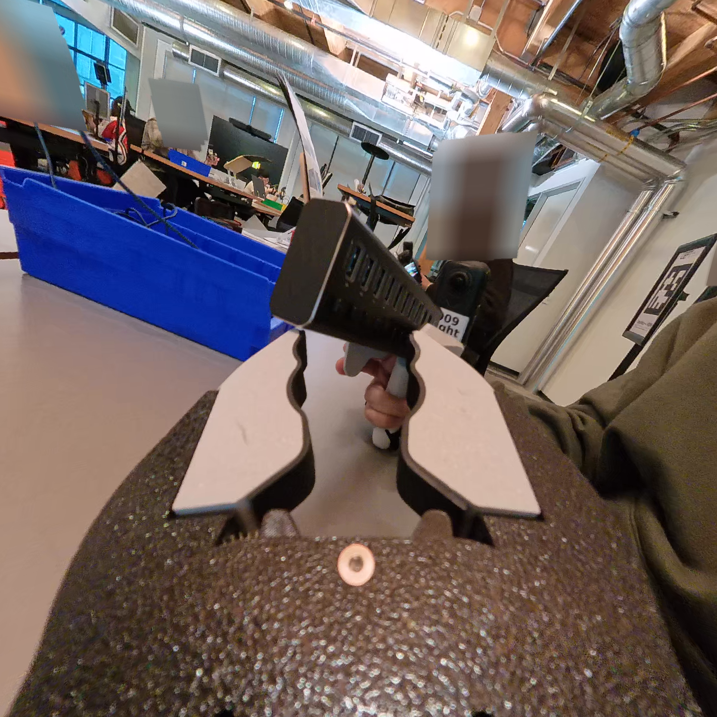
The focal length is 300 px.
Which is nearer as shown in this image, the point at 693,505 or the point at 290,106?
the point at 693,505

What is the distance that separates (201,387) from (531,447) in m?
0.274

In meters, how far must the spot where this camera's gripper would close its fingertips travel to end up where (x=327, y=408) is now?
0.193

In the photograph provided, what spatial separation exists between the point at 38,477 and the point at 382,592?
20.9 cm

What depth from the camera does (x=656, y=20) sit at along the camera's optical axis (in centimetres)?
188.5

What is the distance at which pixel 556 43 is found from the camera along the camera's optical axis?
9.694 ft

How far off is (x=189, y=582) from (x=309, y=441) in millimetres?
36

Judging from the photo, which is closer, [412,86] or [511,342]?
[511,342]

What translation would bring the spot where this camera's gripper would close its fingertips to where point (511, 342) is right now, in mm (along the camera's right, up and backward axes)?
(2011, 199, -3821)

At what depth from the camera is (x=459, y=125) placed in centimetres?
435.1

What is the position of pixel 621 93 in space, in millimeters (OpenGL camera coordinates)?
(2173, 2188, -2485)

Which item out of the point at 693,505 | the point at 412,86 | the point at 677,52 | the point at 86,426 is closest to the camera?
the point at 86,426

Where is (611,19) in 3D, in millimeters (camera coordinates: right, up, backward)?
(2293, 3076, -2730)

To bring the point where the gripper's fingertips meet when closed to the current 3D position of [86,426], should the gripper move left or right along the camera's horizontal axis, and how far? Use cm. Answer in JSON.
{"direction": "left", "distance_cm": 17.6}

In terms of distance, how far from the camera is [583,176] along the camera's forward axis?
344.9cm

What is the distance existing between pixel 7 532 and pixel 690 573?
408 millimetres

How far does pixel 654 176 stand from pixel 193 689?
448.3 cm

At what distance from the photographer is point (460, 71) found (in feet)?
9.572

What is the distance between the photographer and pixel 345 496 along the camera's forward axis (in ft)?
0.744

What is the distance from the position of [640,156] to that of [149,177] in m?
4.561

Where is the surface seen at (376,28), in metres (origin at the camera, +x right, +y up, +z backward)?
(0.174, 3.108, -2.830)

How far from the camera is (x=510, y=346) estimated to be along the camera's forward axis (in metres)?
3.984

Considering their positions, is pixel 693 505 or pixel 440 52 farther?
pixel 440 52

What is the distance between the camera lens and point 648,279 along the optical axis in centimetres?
287.4

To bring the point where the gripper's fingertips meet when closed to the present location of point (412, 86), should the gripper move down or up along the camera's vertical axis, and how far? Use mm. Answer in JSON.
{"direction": "up", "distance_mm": 4099}

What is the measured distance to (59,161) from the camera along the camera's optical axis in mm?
4019

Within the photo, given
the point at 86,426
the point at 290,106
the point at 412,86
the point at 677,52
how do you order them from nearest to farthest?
the point at 86,426 < the point at 290,106 < the point at 677,52 < the point at 412,86
